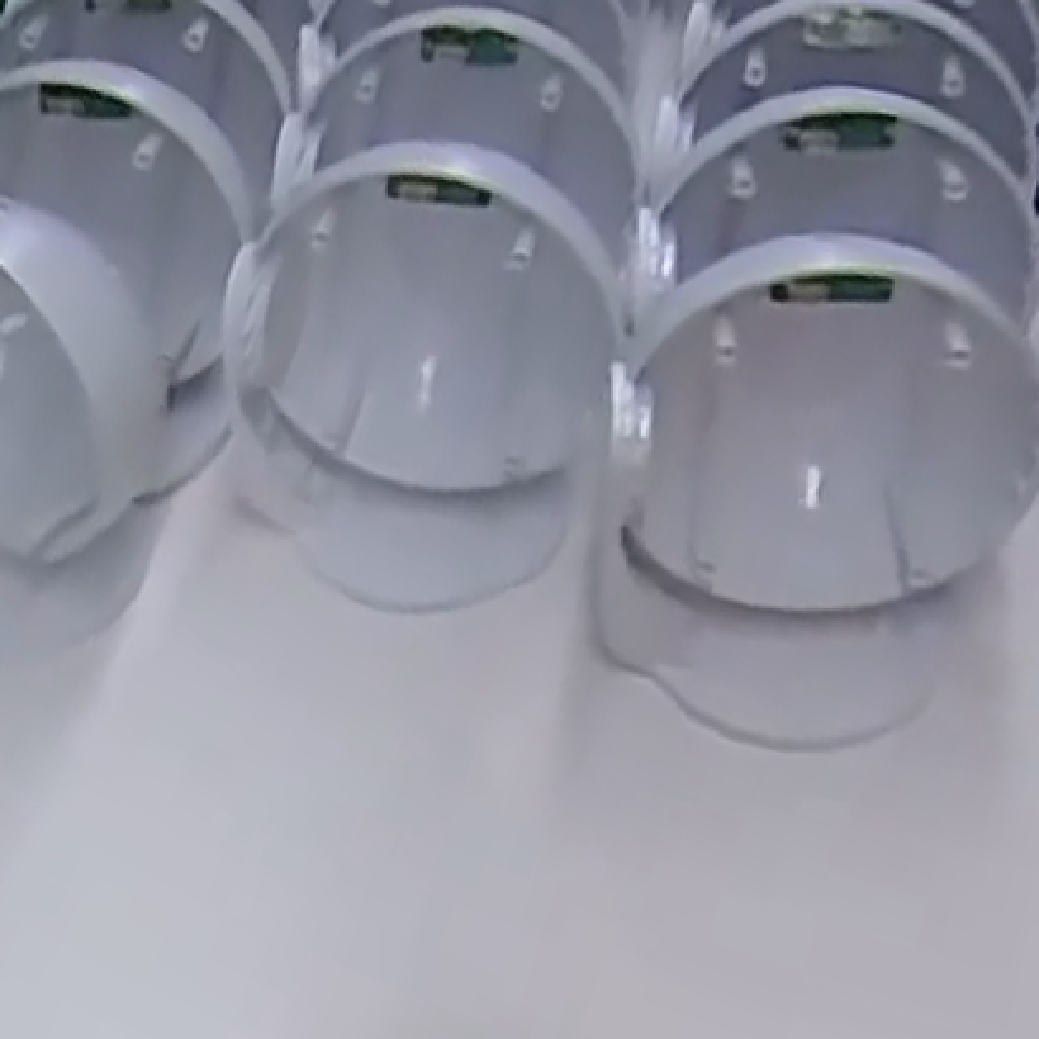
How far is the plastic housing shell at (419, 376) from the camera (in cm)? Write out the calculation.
Edge pixels: (416, 146), (414, 610)
Real size ≈ 13.6 cm
Size in the image = √((416 − 414)² + (610 − 146)²) = 464 px
Focal length ≈ 1760 px
Depth = focal length × real size ÷ size in the image = 1760 × 13.6 ÷ 464 = 51.6 cm
